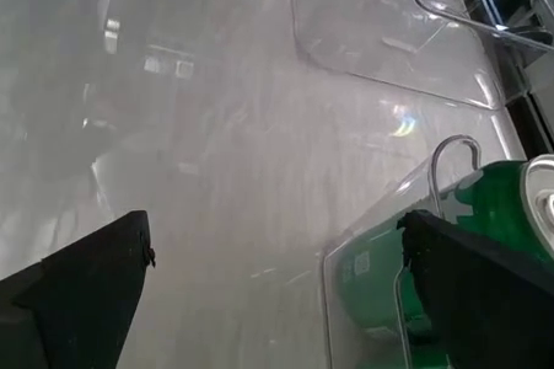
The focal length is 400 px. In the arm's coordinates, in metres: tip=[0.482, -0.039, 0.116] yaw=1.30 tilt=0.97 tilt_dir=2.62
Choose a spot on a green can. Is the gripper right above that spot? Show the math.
Green can: pixel (530, 242)
Spot straight below the gripper: (183, 312)
Error right in the image ≈ 0.094 m
Error up in the image ≈ 0.006 m
Image right, in the arm's axes = (cos(yaw), sin(yaw)) = (cos(1.30), sin(1.30)) = (0.267, 0.964)
Image up, in the arm's axes = (-sin(yaw), cos(yaw)) = (-0.964, 0.267)
Move = error right × image right + error up × image up = 0.094 × (0.267, 0.964) + 0.006 × (-0.964, 0.267) = (0.019, 0.092) m
Goal = tip + move = (0.482, -0.039) + (0.019, 0.092) = (0.501, 0.053) m
Distance to move = √(0.019² + 0.092²) = 0.094 m
Lined up (within 0.02 m)? 0.094 ≥ 0.02, so no
